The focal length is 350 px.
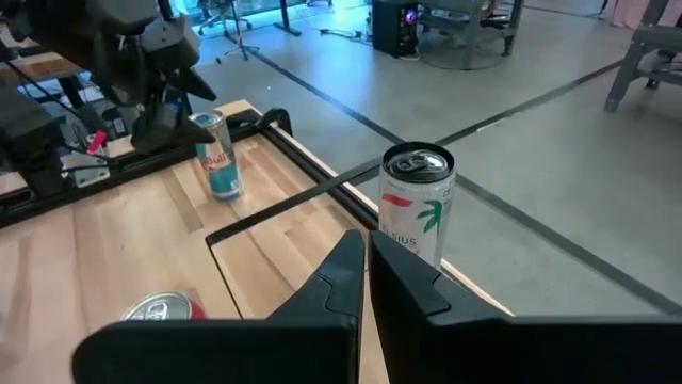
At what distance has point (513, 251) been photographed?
1464 millimetres

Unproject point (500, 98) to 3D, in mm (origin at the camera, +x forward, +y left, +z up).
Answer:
(2574, -1197, 679)

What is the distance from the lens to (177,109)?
15.95 inches

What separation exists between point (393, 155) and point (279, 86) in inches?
117.21

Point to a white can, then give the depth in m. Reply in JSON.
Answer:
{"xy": [416, 203], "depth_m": 0.247}

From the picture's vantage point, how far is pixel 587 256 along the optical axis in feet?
4.64

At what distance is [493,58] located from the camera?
319.6 centimetres

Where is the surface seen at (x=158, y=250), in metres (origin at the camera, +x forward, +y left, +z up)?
(0.482, 0.255, -0.085)

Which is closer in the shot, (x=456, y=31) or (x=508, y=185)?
(x=508, y=185)

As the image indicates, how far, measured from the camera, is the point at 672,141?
2.00 m

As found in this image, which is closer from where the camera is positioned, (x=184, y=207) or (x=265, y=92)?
(x=184, y=207)

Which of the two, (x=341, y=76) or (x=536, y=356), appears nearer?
(x=536, y=356)

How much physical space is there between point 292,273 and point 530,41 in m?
3.98

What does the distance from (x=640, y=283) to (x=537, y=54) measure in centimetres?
256.5

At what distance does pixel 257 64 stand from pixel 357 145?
194.0 cm

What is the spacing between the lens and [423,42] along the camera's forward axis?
3.65 metres

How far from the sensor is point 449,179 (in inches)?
9.55

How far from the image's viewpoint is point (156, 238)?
502 millimetres
